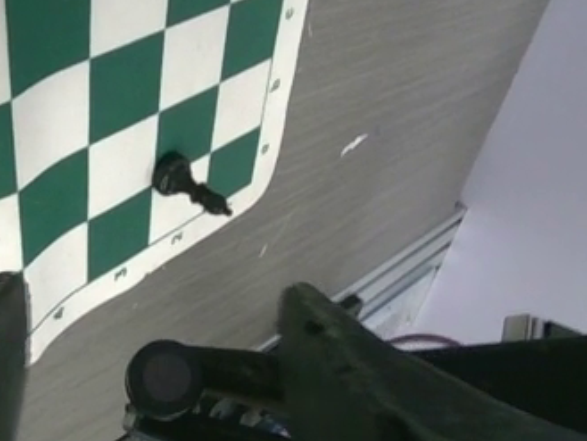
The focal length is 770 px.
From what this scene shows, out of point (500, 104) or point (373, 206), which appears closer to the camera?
point (373, 206)

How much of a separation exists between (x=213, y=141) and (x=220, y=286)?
11.8cm

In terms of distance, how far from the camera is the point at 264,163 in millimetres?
405

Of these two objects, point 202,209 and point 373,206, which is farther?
point 373,206

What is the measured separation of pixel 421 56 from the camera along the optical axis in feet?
1.658

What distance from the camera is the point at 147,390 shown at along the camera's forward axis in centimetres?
15.3

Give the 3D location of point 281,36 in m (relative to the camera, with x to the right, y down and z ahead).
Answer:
(-0.007, -0.084, 0.352)

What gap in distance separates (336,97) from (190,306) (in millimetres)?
141

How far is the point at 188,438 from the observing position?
0.508 feet

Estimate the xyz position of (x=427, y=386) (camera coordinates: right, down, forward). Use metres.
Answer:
(0.015, 0.019, 0.092)

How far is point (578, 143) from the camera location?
72.5cm

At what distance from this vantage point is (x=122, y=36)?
0.264m

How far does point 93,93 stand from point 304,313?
17.5 cm

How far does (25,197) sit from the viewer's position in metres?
0.263

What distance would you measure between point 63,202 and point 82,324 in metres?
0.079

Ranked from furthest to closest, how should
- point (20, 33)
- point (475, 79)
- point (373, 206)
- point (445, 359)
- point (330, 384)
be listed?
1. point (475, 79)
2. point (373, 206)
3. point (20, 33)
4. point (445, 359)
5. point (330, 384)

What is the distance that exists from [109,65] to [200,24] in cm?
4.8

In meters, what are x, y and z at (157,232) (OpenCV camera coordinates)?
(-0.064, 0.006, 0.353)

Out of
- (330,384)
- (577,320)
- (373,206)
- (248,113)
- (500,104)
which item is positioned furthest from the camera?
(577,320)

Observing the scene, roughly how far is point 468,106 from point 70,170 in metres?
0.427

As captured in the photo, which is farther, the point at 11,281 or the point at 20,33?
the point at 20,33

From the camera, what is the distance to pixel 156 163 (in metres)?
0.323

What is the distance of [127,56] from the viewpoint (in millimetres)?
272
